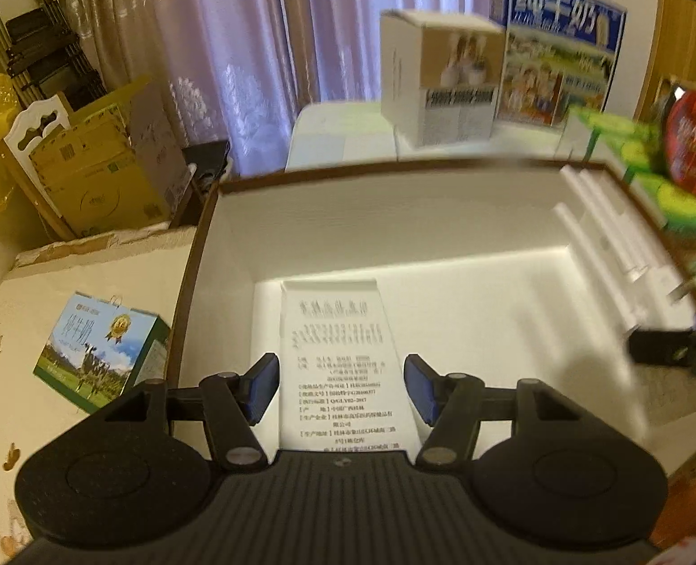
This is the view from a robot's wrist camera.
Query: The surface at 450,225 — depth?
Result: 27.6 centimeters.
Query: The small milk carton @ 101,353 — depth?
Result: 44.1 centimeters.
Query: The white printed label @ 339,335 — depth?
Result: 15.7 centimeters.
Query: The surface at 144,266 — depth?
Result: 73.1 centimeters.
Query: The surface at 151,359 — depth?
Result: 46.8 centimeters.
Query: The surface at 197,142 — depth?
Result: 144.4 centimeters.
